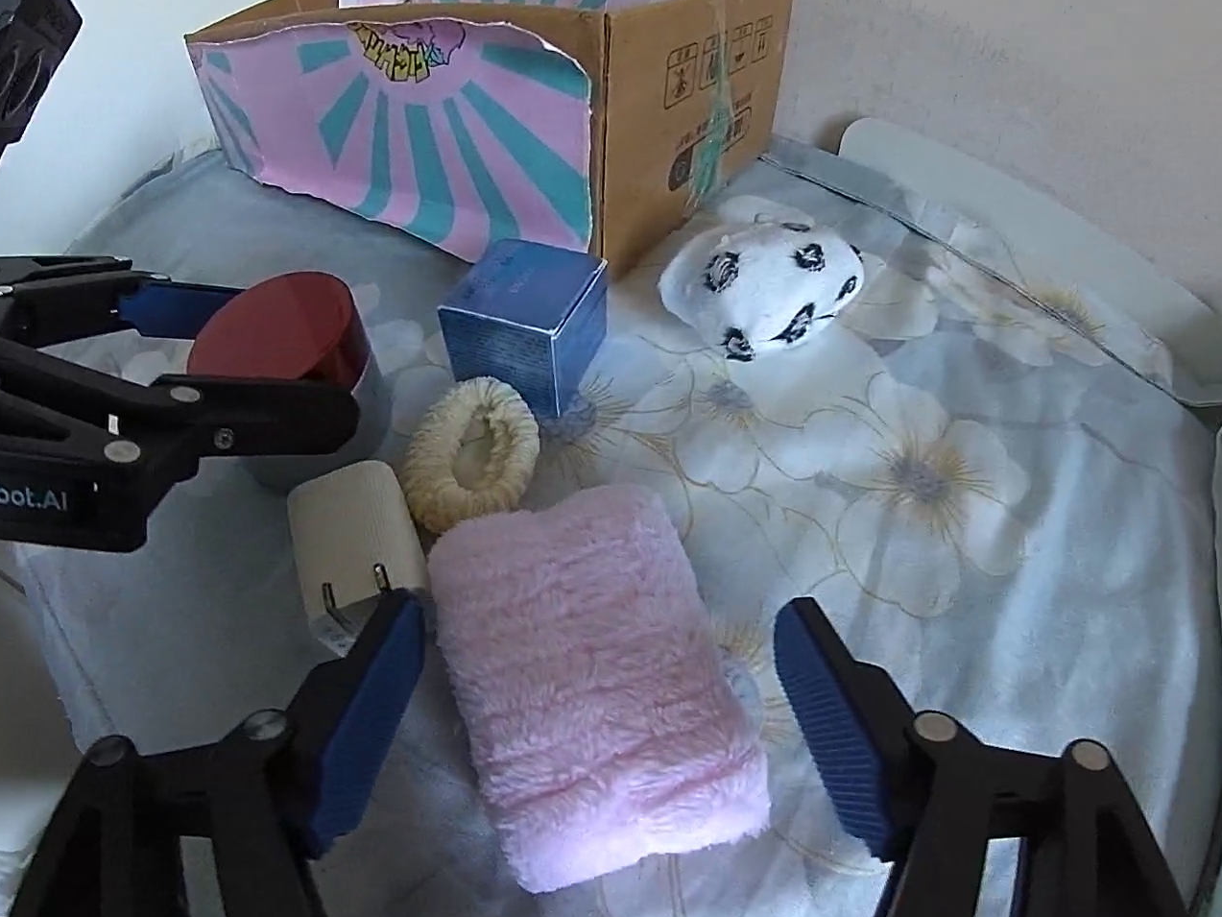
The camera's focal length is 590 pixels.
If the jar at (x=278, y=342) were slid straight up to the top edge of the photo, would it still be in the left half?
yes
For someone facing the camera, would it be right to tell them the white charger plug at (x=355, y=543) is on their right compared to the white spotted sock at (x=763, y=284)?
yes
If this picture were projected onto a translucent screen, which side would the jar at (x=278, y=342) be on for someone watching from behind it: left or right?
right
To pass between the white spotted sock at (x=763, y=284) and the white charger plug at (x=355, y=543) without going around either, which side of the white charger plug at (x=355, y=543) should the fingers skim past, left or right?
right
